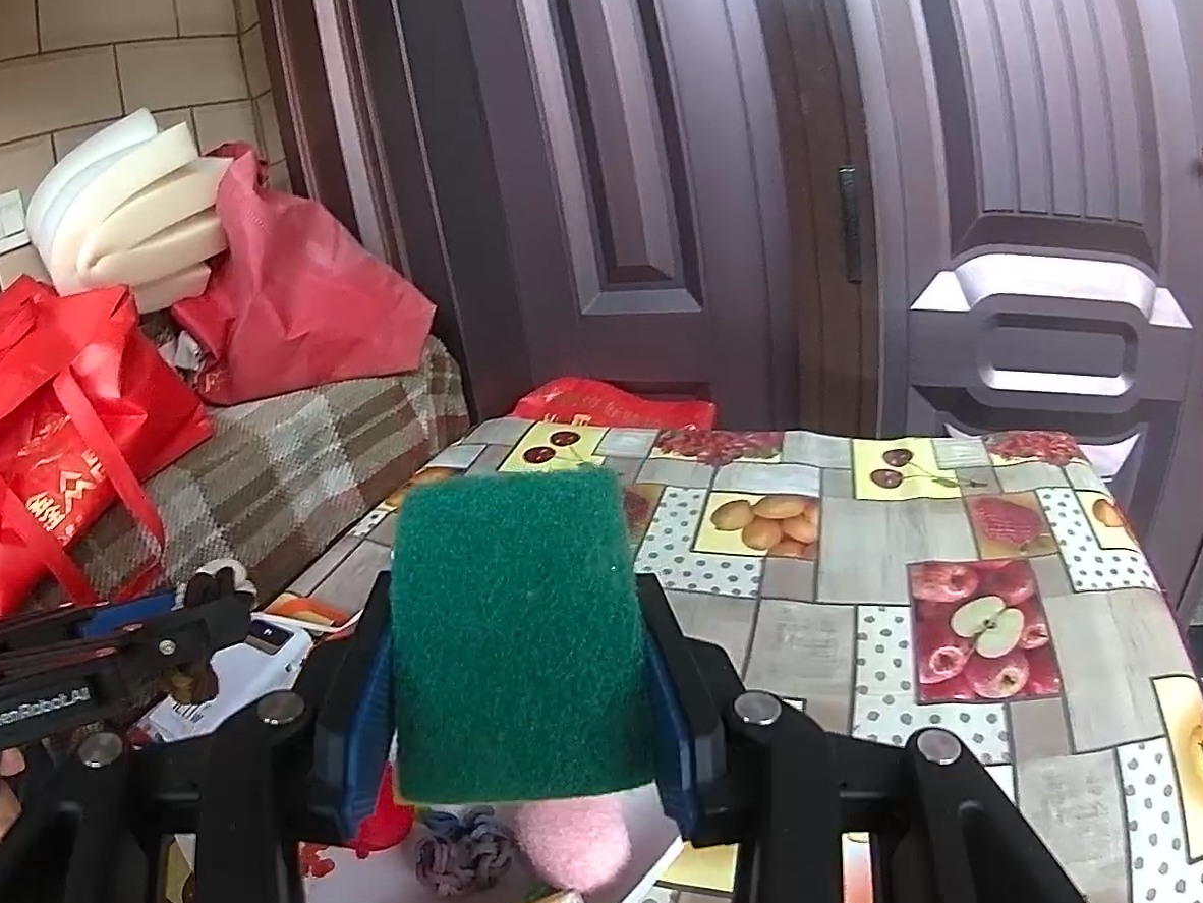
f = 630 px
Query: Do you think the red bag at column 65, row 405 or the green scouring sponge at column 518, row 630 is closer to the camera?
Result: the green scouring sponge
Query: Can you estimate how wide the green scouring sponge at column 518, row 630 actually is?
Result: approx. 40 millimeters
Query: Quick one: depth of the ball at column 574, row 842?
Result: approx. 277 millimeters
